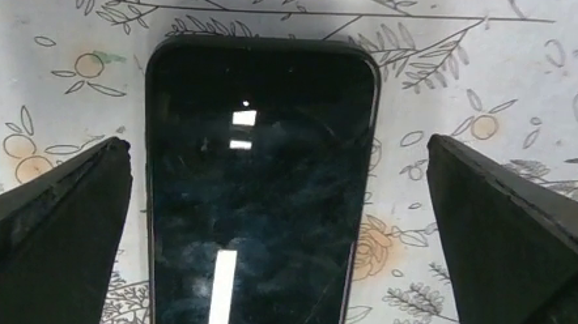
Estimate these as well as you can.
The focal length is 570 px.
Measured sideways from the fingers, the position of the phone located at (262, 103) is 0.5cm left.
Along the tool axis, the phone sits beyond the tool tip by 2.4cm.
